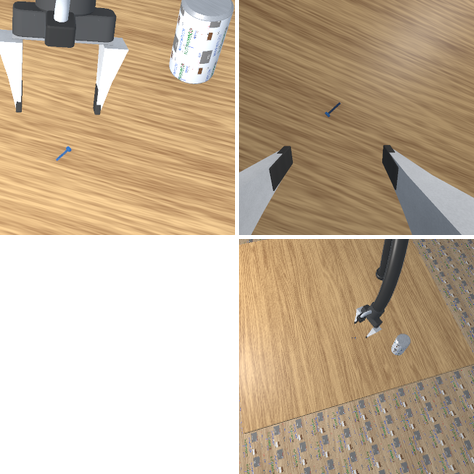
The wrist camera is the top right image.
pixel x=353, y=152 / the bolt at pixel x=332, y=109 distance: 5.9 cm
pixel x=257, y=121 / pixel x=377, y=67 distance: 16.8 cm
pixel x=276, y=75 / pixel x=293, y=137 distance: 8.1 cm
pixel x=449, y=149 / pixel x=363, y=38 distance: 19.5 cm
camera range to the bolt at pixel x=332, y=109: 15.2 cm
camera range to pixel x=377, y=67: 18.1 cm
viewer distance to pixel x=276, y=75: 14.8 cm
